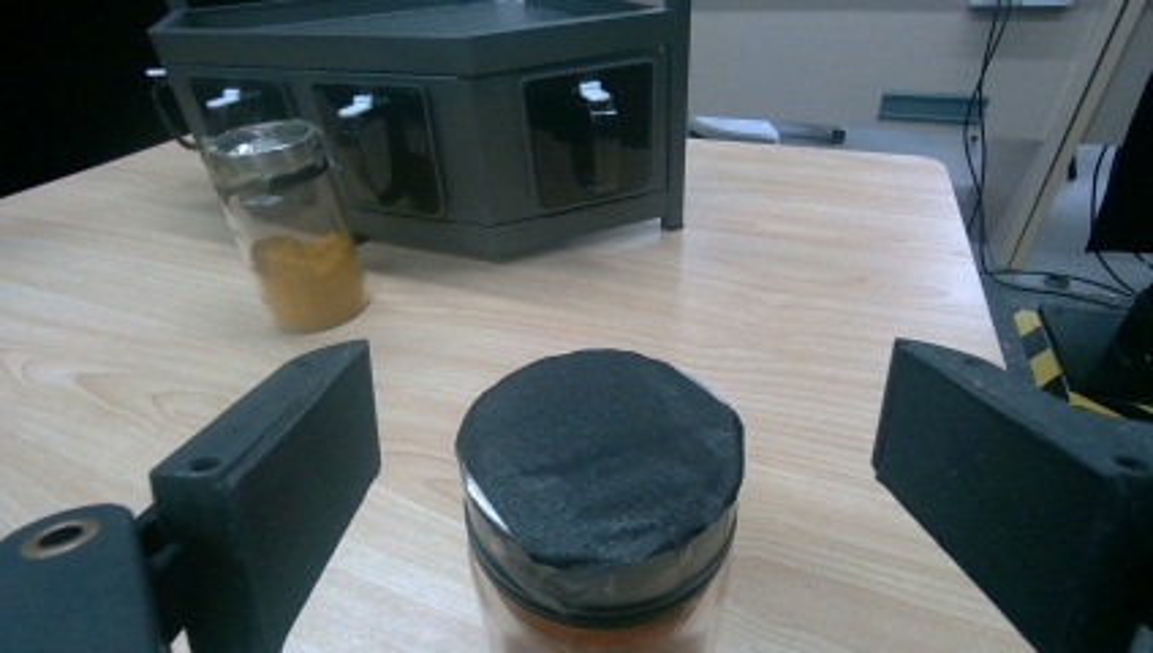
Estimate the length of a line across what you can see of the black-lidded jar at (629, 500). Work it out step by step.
Actual span ≈ 5.5 cm
Edges: (463, 500), (735, 500)
Span in the image = 735 - 463 = 272 px
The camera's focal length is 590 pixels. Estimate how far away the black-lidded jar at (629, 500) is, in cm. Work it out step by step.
Depth = focal length × actual span / span in the image = 590 × 5.5 / 272 = 11.9 cm
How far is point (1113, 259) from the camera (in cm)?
158.0
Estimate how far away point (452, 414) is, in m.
0.321
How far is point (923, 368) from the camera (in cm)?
8.6
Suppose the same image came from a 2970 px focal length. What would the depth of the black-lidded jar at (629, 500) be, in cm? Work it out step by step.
Depth = focal length × actual span / span in the image = 2970 × 5.5 / 272 = 60.1 cm
